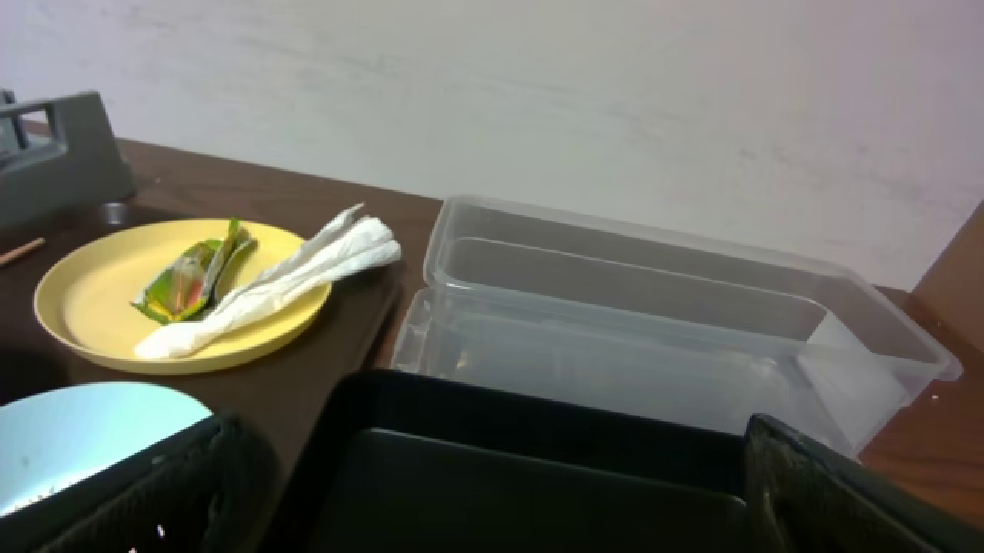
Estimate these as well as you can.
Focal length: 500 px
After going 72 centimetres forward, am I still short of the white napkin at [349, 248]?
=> no
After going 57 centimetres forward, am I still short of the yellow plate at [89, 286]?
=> no
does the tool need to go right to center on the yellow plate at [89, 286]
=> no
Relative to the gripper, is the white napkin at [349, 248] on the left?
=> yes
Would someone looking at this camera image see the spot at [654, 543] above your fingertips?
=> no
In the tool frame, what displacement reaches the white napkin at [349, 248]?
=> left: 11.1 centimetres, down: 7.4 centimetres, forward: 29.5 centimetres
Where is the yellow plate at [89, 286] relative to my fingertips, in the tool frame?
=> left: 28.5 centimetres, down: 8.3 centimetres, forward: 24.3 centimetres
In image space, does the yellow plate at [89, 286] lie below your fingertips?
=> no
